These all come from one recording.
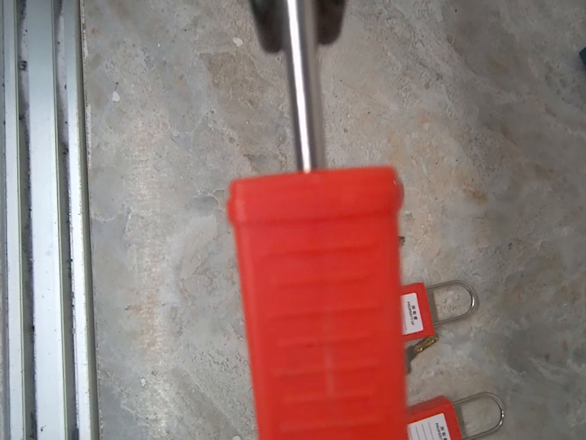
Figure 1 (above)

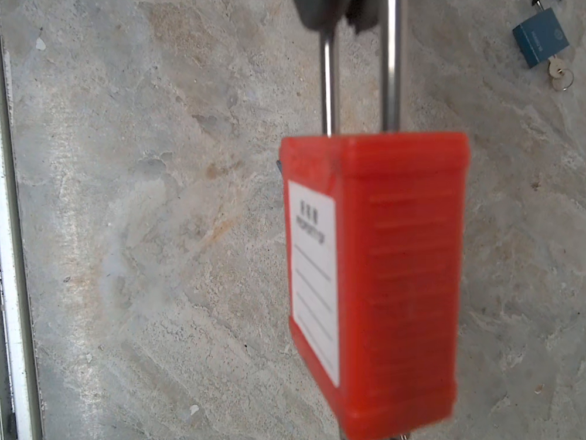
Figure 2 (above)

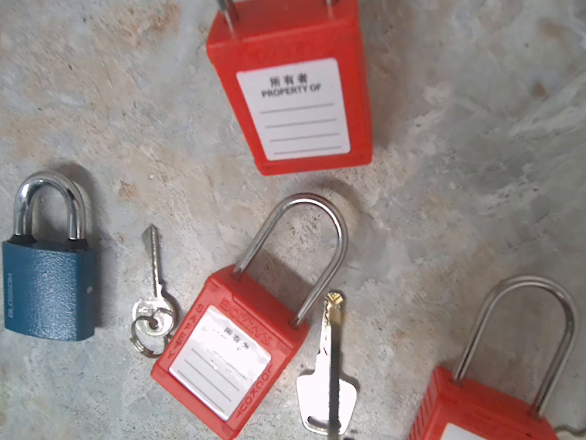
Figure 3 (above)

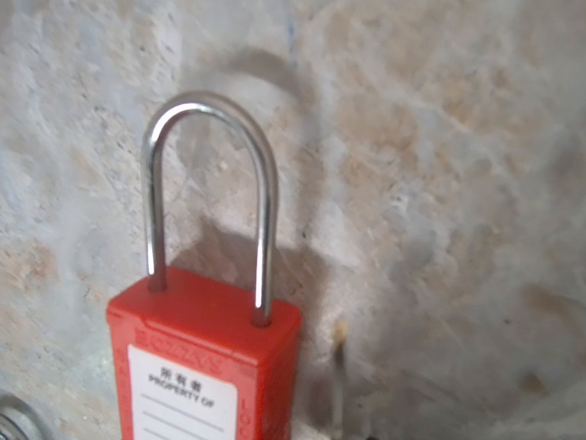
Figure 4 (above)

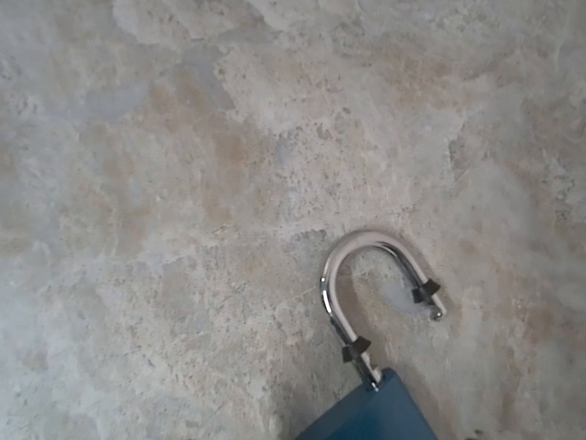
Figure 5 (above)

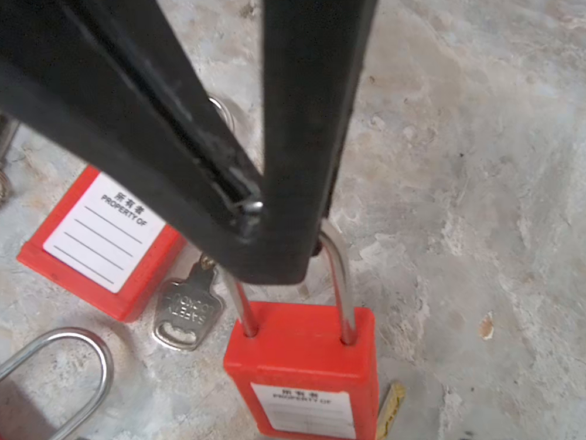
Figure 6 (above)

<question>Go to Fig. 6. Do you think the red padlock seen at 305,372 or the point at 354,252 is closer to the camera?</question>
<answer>the red padlock seen at 305,372</answer>
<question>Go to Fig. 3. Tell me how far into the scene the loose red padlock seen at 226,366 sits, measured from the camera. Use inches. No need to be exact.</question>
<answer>5 inches</answer>
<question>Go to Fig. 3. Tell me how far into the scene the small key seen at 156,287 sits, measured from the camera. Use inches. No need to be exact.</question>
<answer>6 inches</answer>
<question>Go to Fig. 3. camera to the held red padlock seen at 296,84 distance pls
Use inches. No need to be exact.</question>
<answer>4 inches</answer>
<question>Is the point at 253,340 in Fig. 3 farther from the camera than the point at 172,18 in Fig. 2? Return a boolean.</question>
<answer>false</answer>
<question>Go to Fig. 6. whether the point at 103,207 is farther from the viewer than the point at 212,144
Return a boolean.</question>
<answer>true</answer>
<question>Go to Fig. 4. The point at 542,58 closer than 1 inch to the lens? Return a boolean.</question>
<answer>false</answer>
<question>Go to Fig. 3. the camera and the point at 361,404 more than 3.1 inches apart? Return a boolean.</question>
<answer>true</answer>
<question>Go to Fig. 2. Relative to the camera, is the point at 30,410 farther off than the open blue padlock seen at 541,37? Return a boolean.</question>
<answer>false</answer>
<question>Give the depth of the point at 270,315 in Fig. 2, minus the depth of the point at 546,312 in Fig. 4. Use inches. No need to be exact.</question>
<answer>10 inches</answer>
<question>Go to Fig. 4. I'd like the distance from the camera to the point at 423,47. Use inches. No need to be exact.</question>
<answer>3 inches</answer>
